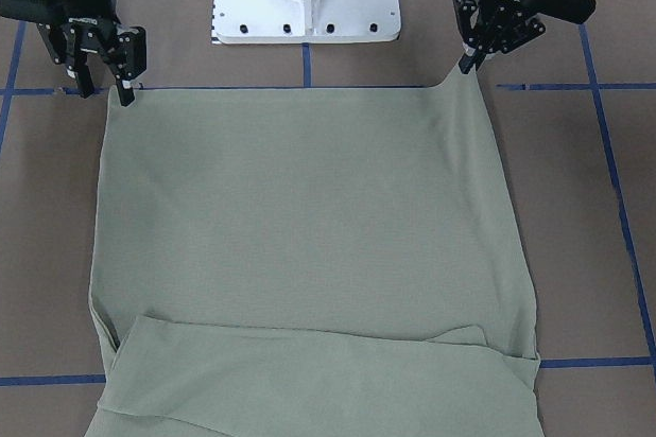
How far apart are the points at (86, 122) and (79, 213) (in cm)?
13.9
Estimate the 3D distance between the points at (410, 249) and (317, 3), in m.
0.388
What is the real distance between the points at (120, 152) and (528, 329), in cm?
55.3
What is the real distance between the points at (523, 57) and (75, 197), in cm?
63.5
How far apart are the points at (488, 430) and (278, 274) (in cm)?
30.3
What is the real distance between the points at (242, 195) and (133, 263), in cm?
15.7
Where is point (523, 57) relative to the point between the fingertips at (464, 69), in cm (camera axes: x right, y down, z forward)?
9.7, -4.2, 9.0
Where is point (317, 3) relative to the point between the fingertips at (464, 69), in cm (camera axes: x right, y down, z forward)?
-19.4, -11.2, 7.4
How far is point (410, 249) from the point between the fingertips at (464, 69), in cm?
25.1
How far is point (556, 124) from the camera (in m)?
0.997
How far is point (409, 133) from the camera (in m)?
0.971
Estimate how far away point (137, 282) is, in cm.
86.7
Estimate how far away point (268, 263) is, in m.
0.884
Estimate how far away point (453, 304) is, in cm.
87.7
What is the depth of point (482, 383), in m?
0.829
